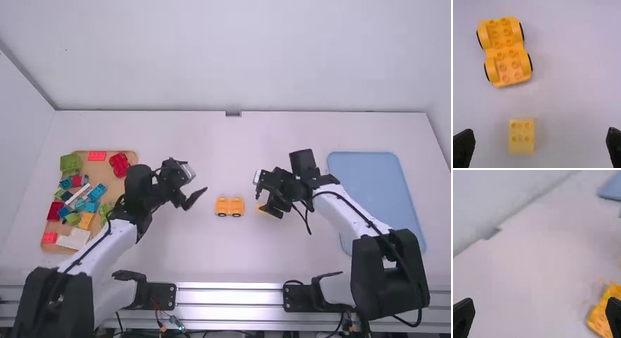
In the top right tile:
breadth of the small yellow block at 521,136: 3 cm.
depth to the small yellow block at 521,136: 17 cm.
